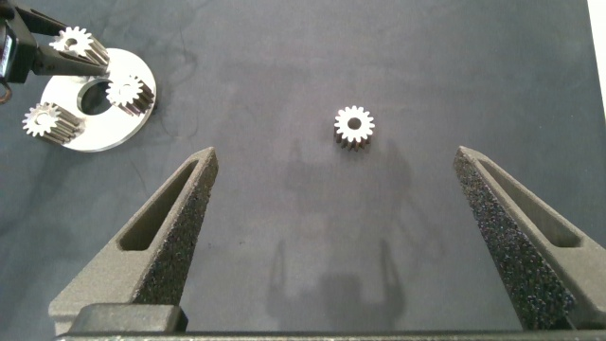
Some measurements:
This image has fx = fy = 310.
Prompt: Which of these is closer to the viewer: the point at (x=392, y=72) or the point at (x=490, y=299)?
Response: The point at (x=490, y=299)

Prompt: Can you estimate how far the smaller gear seen at (x=353, y=123) is from the point at (x=491, y=284), in cm?
Response: 21.0 cm

Prompt: What distance is there between the point at (x=281, y=98) and the point at (x=468, y=317), in cm?
Response: 30.0 cm

Prompt: Say the depth of the smaller gear seen at (x=353, y=123). I need it in cm.
Response: 33.1 cm

Prompt: Farther one, the point at (x=491, y=284) or the point at (x=469, y=120)?
Response: The point at (x=469, y=120)

Prompt: Ranking the point at (x=281, y=98) and the point at (x=468, y=317) by distance from the camera, which comes out farther?
Response: The point at (x=281, y=98)

Prompt: How far is the point at (x=55, y=279) from where the picture was taken, in cm?
Response: 31.8 cm

